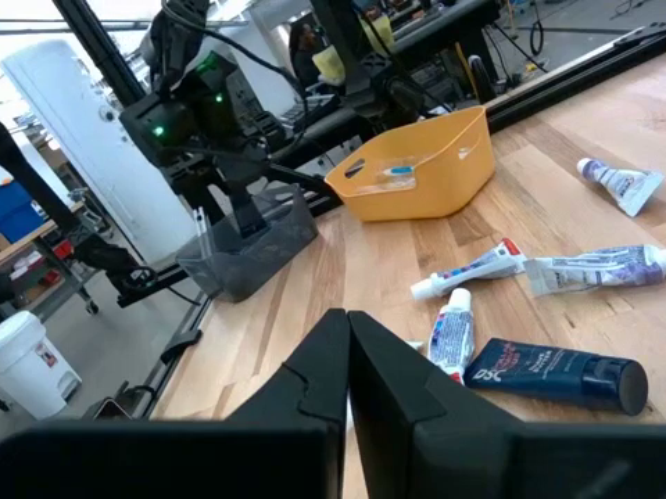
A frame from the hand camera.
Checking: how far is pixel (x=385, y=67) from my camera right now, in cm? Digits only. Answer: 67.2
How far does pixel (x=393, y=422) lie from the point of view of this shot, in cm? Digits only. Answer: 6.7
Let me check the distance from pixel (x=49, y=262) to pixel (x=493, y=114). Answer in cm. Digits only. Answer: 319.2
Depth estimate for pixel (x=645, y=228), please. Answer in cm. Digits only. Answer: 36.1
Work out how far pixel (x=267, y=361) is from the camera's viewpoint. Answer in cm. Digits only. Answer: 46.6
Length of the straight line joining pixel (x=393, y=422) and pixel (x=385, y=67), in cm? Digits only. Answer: 67.6
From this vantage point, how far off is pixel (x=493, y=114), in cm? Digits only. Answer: 75.3
